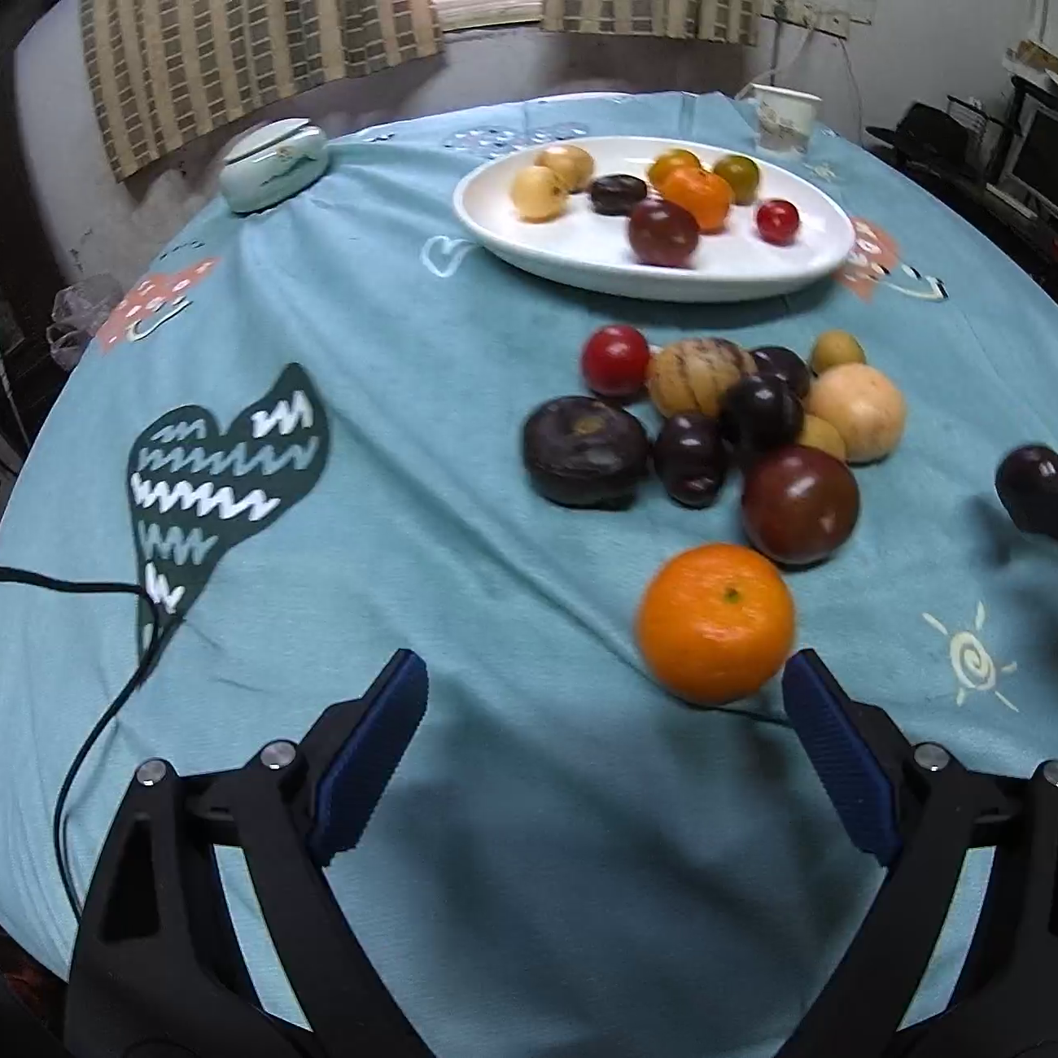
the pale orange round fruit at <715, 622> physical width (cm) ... 4
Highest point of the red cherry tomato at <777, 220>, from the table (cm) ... 3
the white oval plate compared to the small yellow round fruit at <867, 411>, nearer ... small yellow round fruit
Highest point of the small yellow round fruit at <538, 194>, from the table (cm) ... 4
